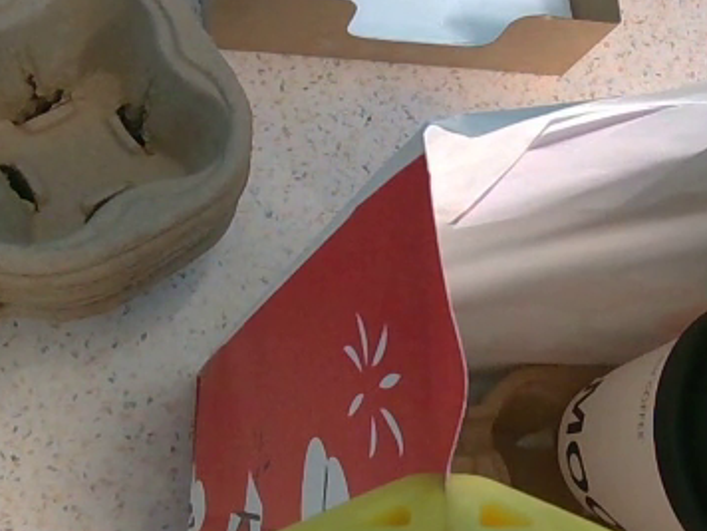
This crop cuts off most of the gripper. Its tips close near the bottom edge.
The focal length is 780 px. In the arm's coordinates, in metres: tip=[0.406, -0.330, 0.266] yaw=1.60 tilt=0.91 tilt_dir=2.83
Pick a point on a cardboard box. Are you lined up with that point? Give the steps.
Cardboard box: pixel (251, 16)
Spot straight below the gripper: (201, 525)
Gap right in the image ≈ -0.007 m (as if seen from straight overhead; perspective puts the point's pixel right of the landing spot)
Gap up in the image ≈ 0.215 m
Image right, in the arm's axes = (cos(yaw), sin(yaw)) = (cos(1.60), sin(1.60)) = (-0.029, 1.000)
Image up, in the arm's axes = (-sin(yaw), cos(yaw)) = (-1.000, -0.029)
Move = gap right × image right + gap up × image up = -0.007 × (-0.029, 1.000) + 0.215 × (-1.000, -0.029) = (-0.215, -0.013) m
Goal = tip + move = (0.406, -0.330) + (-0.215, -0.013) = (0.191, -0.343) m
Distance to move = √((-0.215)² + (-0.013)²) = 0.215 m
Lined up (within 0.02 m)? 0.215 ≥ 0.02, so no
